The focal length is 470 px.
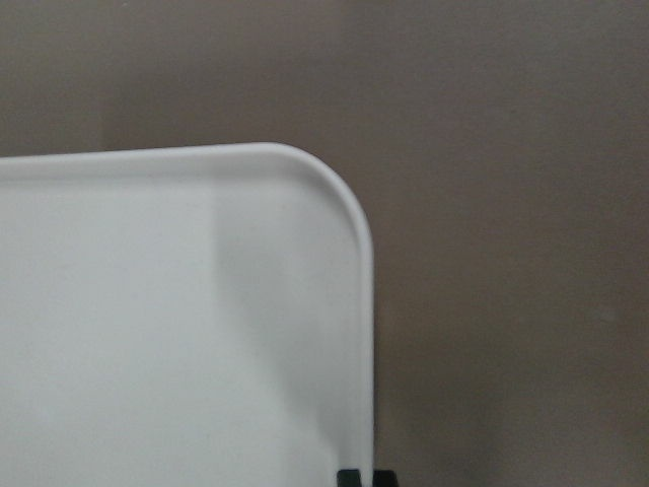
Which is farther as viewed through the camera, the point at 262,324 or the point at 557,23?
the point at 557,23

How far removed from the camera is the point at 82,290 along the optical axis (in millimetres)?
179

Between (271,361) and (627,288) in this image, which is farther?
(627,288)

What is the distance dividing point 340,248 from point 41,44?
267mm

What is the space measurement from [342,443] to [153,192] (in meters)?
0.111

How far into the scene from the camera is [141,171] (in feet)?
0.570

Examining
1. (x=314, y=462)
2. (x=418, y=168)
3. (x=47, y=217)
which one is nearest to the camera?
(x=314, y=462)

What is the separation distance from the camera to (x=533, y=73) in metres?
0.202

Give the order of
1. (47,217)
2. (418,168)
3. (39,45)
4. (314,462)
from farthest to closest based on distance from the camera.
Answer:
(39,45), (418,168), (47,217), (314,462)

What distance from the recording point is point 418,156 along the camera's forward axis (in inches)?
8.87

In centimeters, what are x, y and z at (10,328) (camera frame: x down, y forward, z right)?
(3.4, 18.5, -12.5)

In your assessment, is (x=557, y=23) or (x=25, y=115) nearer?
(x=557, y=23)

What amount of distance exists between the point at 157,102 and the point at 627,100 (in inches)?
9.37

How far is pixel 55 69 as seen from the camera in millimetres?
298

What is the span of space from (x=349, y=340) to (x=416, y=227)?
8.9cm

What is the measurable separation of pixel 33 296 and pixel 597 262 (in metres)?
0.234

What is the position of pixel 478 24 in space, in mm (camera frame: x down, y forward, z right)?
(-96, 207, 67)

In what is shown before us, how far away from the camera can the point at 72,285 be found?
0.588 feet

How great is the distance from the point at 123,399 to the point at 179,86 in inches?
6.84

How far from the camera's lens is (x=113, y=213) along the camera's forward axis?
0.583 feet

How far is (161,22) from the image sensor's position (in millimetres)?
265

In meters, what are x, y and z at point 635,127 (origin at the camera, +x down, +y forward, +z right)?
(-0.047, 0.192, 0.127)

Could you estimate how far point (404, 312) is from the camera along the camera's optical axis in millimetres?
240
